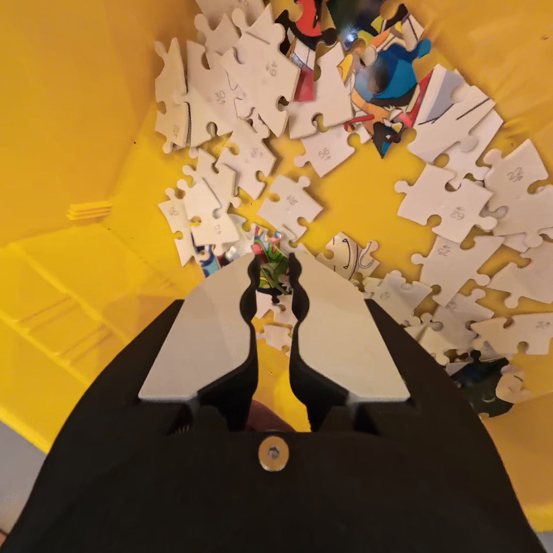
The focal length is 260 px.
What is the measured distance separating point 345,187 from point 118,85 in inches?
4.41

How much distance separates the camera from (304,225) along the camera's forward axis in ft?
0.447

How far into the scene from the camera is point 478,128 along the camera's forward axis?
3.92 inches

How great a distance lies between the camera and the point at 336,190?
12.5 cm

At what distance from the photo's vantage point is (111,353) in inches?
5.30

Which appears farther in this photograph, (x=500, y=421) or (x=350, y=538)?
(x=500, y=421)

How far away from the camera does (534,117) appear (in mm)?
86

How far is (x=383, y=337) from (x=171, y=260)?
14.2 centimetres

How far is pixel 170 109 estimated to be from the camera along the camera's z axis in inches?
4.95

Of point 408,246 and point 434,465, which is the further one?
point 408,246

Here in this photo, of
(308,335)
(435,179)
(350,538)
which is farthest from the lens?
(435,179)

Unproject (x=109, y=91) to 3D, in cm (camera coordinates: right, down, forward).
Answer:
(-7.3, -8.1, 11.2)

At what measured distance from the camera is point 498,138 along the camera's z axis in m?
0.101

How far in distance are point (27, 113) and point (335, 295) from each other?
13.4 centimetres

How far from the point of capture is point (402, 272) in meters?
0.133

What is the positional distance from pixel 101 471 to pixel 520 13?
0.466 feet

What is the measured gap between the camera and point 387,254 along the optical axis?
0.132m

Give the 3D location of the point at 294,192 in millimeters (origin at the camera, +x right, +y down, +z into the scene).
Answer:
(9, -43, 128)

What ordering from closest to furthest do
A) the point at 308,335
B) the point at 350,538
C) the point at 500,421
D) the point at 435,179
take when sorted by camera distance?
1. the point at 350,538
2. the point at 308,335
3. the point at 435,179
4. the point at 500,421

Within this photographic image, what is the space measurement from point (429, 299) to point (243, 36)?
14.8cm

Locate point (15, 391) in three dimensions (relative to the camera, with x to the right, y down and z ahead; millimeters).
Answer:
(-107, 47, 105)

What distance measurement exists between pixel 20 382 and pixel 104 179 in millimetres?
110
